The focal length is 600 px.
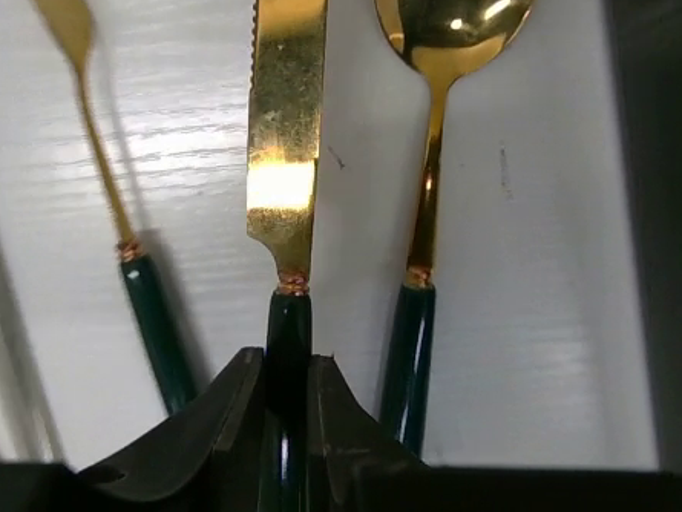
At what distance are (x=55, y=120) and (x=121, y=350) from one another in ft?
0.231

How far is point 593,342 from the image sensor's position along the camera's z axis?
0.184 metres

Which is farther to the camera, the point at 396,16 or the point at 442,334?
the point at 442,334

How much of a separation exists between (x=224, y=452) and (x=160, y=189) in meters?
0.107

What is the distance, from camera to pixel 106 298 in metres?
0.179

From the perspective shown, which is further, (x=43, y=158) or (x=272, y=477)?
(x=43, y=158)

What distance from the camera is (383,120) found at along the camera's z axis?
6.58 inches

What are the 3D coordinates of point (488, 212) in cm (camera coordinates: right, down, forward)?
(4.1, -1.2, 17.4)

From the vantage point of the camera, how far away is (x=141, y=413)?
189 mm

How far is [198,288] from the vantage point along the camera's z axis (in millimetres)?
179

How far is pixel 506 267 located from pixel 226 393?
101 mm

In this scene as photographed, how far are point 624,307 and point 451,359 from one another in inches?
2.08

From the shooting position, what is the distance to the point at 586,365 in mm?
186

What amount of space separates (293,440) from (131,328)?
77 mm

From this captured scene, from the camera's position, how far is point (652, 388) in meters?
0.187

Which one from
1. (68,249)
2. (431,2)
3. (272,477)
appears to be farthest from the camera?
(68,249)

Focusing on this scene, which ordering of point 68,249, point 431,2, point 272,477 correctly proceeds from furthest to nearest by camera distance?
1. point 68,249
2. point 431,2
3. point 272,477

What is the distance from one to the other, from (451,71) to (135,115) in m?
0.086

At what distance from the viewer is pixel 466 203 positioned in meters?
0.173

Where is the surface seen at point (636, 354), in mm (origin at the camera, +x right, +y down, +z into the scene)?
(90, 30, 185)

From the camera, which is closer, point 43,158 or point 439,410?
point 43,158

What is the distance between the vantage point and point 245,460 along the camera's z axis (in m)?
0.102

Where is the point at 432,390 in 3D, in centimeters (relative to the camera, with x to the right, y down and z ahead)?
(2.9, 4.2, 18.8)
